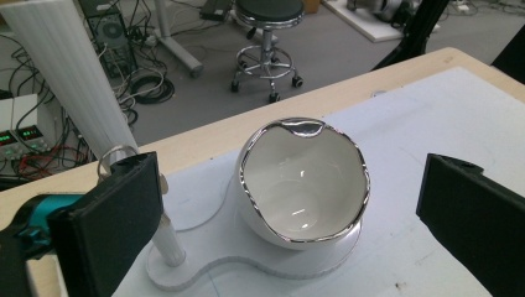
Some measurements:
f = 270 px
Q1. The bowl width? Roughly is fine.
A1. about 129 mm

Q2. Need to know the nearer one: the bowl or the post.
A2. the post

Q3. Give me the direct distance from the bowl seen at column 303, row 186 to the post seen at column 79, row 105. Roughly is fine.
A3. about 258 mm

